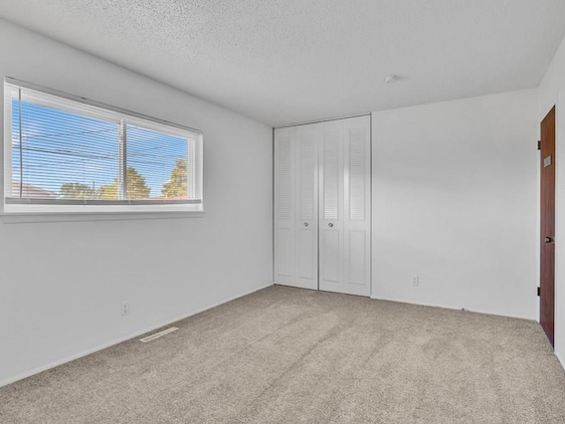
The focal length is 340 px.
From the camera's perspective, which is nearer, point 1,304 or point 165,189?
point 1,304

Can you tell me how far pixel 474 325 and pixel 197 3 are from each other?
11.9 ft

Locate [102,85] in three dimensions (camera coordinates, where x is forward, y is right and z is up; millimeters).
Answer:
(2873, -1504, 1064)

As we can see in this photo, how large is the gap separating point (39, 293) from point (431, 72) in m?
3.65

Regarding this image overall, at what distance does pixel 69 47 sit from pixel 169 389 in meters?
2.62

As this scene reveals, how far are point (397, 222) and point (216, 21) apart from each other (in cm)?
305

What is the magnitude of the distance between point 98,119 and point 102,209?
0.76m

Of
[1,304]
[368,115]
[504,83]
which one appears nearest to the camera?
[1,304]

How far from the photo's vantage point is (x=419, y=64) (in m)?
2.90

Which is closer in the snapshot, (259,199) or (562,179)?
(562,179)

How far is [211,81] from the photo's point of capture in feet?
10.8

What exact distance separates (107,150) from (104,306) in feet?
4.32

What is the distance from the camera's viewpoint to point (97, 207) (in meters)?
2.89

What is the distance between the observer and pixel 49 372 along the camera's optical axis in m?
2.44

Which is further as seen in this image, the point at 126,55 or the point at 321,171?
the point at 321,171

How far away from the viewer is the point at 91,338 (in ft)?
9.10

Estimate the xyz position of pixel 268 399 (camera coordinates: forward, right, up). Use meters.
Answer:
(2.08, -0.09, -1.15)

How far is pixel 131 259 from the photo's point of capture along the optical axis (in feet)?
10.2

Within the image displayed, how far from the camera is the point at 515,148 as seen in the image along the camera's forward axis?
3556 millimetres

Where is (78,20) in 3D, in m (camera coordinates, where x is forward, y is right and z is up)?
(2.28, -1.36, 1.27)

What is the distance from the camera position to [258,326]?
3.35 m

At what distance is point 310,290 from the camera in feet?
15.9

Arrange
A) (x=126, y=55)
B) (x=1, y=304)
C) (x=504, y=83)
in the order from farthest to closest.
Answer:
(x=504, y=83), (x=126, y=55), (x=1, y=304)
